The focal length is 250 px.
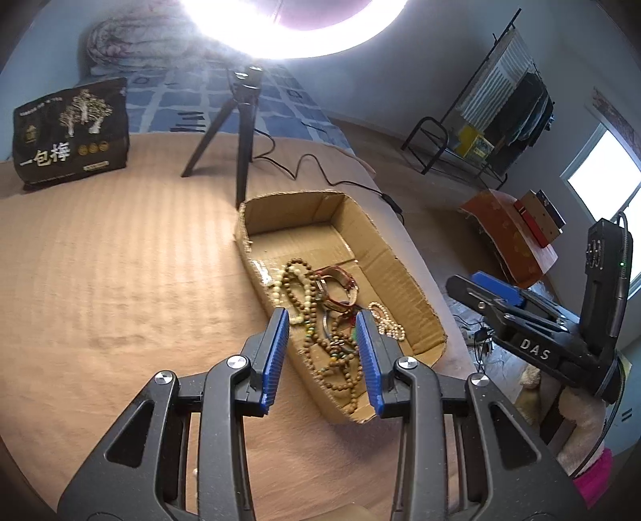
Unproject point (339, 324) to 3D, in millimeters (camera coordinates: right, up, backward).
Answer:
(22, -86, -287)

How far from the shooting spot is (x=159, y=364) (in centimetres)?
18.3

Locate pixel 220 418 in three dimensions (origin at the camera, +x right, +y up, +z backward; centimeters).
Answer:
(-2.7, -4.5, -5.2)

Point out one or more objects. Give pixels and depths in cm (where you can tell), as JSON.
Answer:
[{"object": "black snack bag", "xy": [68, 136]}, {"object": "brown leather band", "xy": [339, 279]}, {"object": "white pearl string", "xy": [387, 321]}, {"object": "open cardboard box", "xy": [401, 273], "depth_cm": 31.2}, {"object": "black tripod", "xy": [244, 131], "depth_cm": 28.8}]

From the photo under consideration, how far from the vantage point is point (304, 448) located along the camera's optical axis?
19.0cm

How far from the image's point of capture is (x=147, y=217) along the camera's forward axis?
268 mm

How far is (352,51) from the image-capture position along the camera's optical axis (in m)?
1.232

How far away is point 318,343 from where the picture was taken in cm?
26.1

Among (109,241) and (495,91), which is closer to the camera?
(109,241)

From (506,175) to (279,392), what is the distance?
315.3 cm

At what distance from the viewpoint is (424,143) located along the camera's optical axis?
2027 mm

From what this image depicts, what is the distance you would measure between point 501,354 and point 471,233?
0.848m

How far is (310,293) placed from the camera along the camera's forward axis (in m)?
0.287

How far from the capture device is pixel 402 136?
1.982 m

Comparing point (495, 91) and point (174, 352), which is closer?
point (174, 352)

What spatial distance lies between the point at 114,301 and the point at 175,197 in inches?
6.91

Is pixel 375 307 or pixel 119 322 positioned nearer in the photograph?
pixel 119 322

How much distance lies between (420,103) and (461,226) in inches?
44.87
